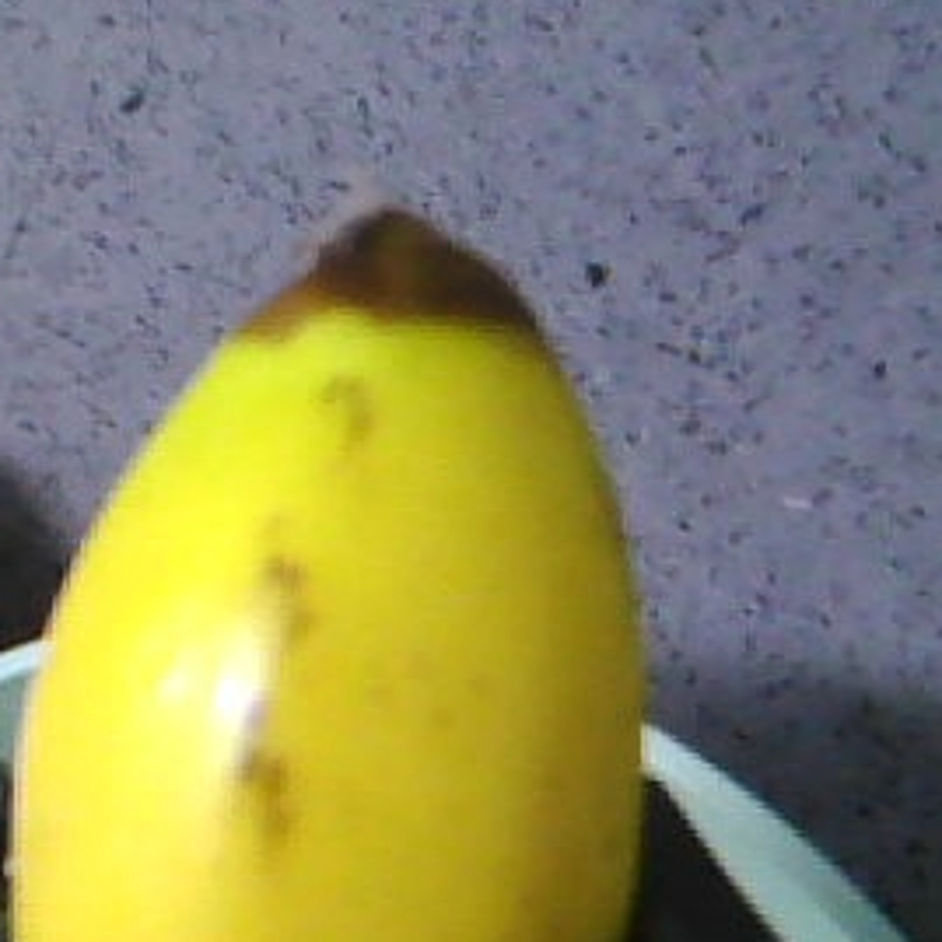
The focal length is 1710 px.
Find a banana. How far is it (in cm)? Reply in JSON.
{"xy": [330, 782], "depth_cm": 8.0}
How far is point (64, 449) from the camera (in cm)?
35.7
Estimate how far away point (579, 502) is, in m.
0.09
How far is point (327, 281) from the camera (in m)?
0.09
